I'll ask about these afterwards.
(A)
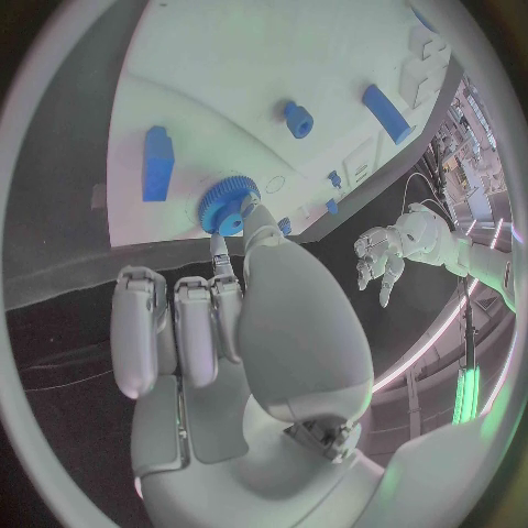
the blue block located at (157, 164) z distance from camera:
4.5 centimeters.
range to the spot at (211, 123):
6.5 centimeters.
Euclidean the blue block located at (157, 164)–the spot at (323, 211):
35.8 centimeters.
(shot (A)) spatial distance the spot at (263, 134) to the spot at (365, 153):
17.9 centimeters.
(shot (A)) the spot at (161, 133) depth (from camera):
4.9 centimeters.
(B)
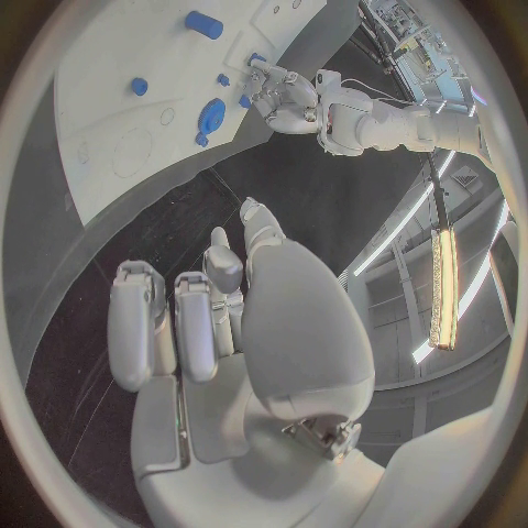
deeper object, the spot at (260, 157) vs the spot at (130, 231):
The spot at (260, 157).
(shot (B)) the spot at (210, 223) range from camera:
98.0 centimeters.
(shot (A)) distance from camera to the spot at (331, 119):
8.0 centimeters.
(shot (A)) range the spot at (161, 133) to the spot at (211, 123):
2.8 centimeters.
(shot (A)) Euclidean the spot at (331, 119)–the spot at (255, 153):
6.1 centimeters.
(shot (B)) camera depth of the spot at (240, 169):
102.0 centimeters.
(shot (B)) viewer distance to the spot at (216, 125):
23.7 centimeters.
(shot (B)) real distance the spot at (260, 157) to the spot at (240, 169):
17.3 centimeters.
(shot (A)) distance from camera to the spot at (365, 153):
15.6 centimeters.
